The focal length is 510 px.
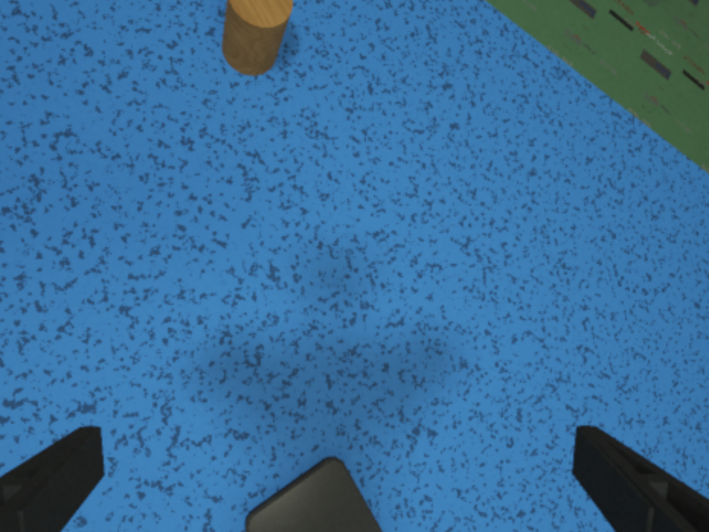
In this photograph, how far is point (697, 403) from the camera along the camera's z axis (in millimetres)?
458

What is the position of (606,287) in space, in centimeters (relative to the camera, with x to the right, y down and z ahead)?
(21.7, 1.8, 44.2)

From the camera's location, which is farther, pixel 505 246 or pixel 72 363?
pixel 505 246

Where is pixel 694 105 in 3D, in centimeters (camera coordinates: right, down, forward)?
(109.8, -51.7, 164.1)

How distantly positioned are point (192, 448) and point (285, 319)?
0.100 m

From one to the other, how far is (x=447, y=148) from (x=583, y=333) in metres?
0.192

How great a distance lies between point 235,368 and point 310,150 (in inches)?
6.39

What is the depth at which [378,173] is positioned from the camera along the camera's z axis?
1.272 feet

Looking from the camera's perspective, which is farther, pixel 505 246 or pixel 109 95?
pixel 505 246

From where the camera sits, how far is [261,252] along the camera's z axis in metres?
0.354

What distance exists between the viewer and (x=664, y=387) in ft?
1.472

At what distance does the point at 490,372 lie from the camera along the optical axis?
15.67 inches

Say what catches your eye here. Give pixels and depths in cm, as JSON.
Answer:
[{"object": "cylinder", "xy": [255, 20], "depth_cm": 30.4}]

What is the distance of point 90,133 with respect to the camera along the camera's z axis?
32.9 centimetres

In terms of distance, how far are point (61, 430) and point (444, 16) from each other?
41.0 centimetres

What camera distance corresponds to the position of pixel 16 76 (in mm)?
319

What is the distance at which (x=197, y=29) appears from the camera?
0.357 metres
